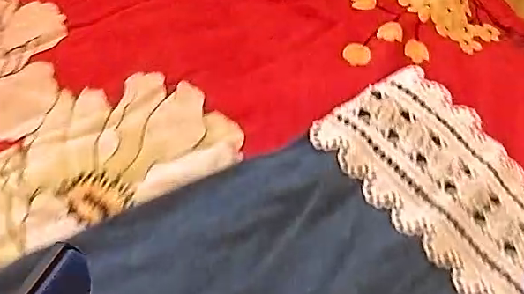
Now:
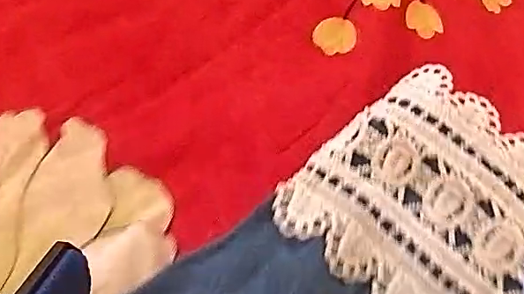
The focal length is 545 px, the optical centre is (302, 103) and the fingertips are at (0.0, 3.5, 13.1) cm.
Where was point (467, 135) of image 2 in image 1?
[429, 102]
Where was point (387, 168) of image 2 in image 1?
[379, 118]
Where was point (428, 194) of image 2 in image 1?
[402, 132]
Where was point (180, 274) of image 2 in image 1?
[245, 166]
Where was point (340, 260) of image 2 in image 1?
[346, 163]
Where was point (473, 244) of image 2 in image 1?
[427, 161]
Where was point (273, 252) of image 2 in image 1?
[306, 157]
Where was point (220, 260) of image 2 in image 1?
[272, 161]
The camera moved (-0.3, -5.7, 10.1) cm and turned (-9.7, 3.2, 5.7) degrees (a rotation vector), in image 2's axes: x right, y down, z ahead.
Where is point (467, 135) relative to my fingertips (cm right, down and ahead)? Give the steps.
Same point in image 1: (429, 102)
Lens distortion: small
Corrected for the turn = (429, 102) rotated by (9.7, -3.2, -5.7) degrees = (394, -2)
Parallax in y = -2 - 135 = -137 px
Pixels from centre = -2 - 103 = -105 px
Depth = (focal length · move down - pixels from centre · move ahead) / parallax = (545 · (-5.7) - (-105) · 10.1) / (-137) = (-3106.5 - (-1060.5)) / (-137) = -2046 / (-137) = 14.9 cm
Right of the camera ≈ 4.7 cm
Down from the camera ≈ 0.9 cm
Offset = (right, down, depth) - fingertips = (4.7, 0.9, 14.9) - (0.0, 3.5, 13.1) = (4.7, -2.6, 1.8) cm
Between the fingers? no
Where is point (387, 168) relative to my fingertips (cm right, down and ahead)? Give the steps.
Same point in image 1: (379, 118)
Lens distortion: small
Corrected for the turn = (379, 118) rotated by (9.7, -3.2, -5.7) degrees = (345, 19)
Parallax in y = 19 - 168 = -149 px
Pixels from centre = 19 - 103 = -84 px
Depth = (focal length · move down - pixels from centre · move ahead) / parallax = (545 · (-5.7) - (-84) · 10.1) / (-149) = (-3106.5 - (-848.4)) / (-149) = -2258.1 / (-149) = 15.2 cm
Right of the camera = (x - centre x) · depth / focal length = (387 - 302) · 15.2 / 545 = 2.4 cm
Down from the camera = (y - centre y) · depth / focal length = (168 - 103) · 15.2 / 545 = 1.8 cm
Offset = (right, down, depth) - fingertips = (2.4, 1.8, 15.2) - (0.0, 3.5, 13.1) = (2.4, -1.7, 2.1) cm
Between the fingers? no
